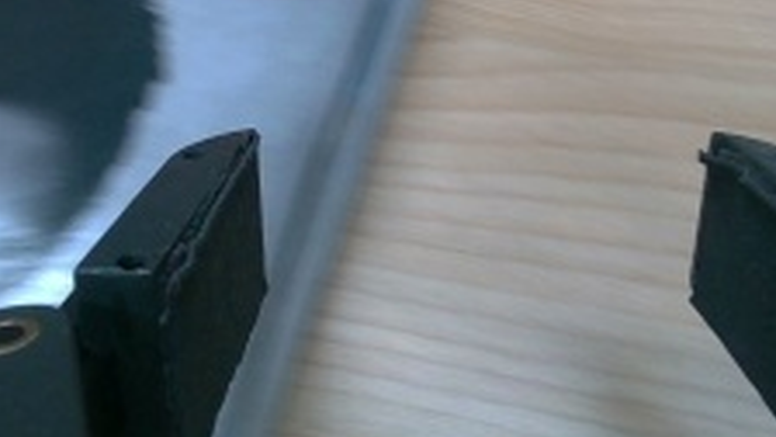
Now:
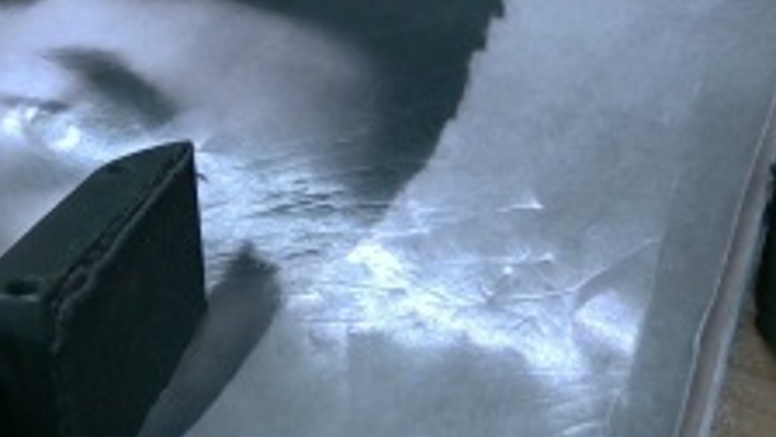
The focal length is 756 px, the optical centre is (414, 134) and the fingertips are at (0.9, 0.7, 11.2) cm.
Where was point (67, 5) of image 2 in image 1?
out of view
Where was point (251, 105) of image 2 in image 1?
out of view
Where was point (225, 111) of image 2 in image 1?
out of view
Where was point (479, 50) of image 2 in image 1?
[136, 108]
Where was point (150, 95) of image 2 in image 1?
out of view
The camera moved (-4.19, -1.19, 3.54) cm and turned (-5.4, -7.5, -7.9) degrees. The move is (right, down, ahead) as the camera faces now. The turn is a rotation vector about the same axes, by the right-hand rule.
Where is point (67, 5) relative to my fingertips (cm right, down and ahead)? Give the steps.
In image 1: out of view, so can't triangulate
Depth ≈ 13.1 cm
Right of the camera = (x − centre x) × depth ÷ focal length = (67 − 414) × 13.1 ÷ 756 = -6.0 cm
Down from the camera = (y − centre y) × depth ÷ focal length = (5 − 134) × 13.1 ÷ 756 = -2.2 cm
Offset = (right, down, depth) − fingertips = (-6.0, -2.2, 13.1) − (0.9, 0.7, 11.2) = (-6.9, -2.9, 1.9) cm
Between the fingers? no
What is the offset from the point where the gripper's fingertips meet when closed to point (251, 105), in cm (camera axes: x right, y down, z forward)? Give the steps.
In image 1: out of view, so can't triangulate
Depth ≈ 11.9 cm
Right of the camera = (x − centre x) × depth ÷ focal length = (251 − 414) × 11.9 ÷ 756 = -2.6 cm
Down from the camera = (y − centre y) × depth ÷ focal length = (105 − 134) × 11.9 ÷ 756 = -0.5 cm
Offset = (right, down, depth) − fingertips = (-2.6, -0.5, 11.9) − (0.9, 0.7, 11.2) = (-3.5, -1.2, 0.7) cm
Between the fingers? maybe
